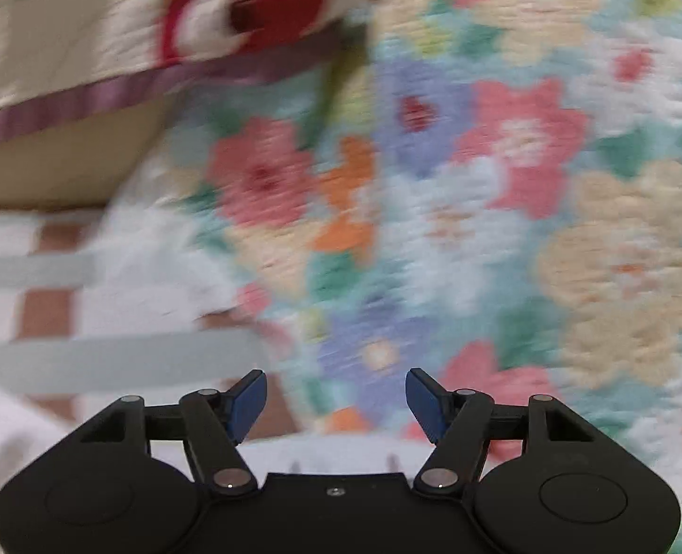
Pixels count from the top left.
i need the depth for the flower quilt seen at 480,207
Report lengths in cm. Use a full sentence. The z-distance from the camera to the flower quilt seen at 480,207 is 32.9 cm.
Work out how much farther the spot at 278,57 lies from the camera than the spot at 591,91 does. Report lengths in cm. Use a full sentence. Measured from the camera, the spot at 278,57 sits behind the spot at 591,91 by 14.1 cm.
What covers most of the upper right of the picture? a fabric with a colourful floral pattern
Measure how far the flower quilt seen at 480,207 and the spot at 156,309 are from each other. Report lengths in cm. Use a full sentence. A straight line from the flower quilt seen at 480,207 to the spot at 156,309 would be 35.0 cm long.
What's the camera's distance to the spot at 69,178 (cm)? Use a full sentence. The spot at 69,178 has a depth from the camera of 37.2 cm.
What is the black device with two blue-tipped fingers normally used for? gripping and picking up objects
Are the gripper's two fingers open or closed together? The gripper's fingers are open, with a gap between them.
